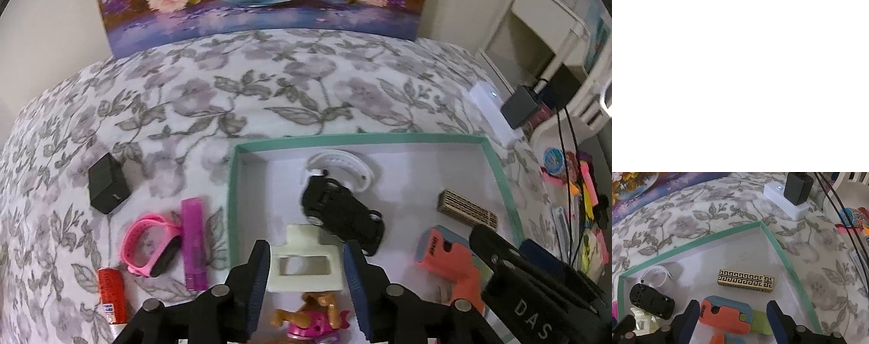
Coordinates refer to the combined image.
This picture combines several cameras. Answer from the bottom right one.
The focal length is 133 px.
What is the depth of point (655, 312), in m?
0.159
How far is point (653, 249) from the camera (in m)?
0.242
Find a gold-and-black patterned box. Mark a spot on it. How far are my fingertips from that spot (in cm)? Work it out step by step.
Where the fingertips would meet: at (733, 303), depth ≈ 12.9 cm
Gold-and-black patterned box: at (745, 280), depth ≈ 18.4 cm
Forward = object depth - fingertip depth = 18.4 - 12.9 = 5.5 cm
Right of the fingertips ≈ 1.8 cm
Down from the fingertips ≈ -1.7 cm
Straight-line distance = sqrt(forward^2 + right^2 + down^2) = sqrt(5.5^2 + 1.8^2 + (-1.7)^2) = 6.0 cm
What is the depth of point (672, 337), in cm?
6.6
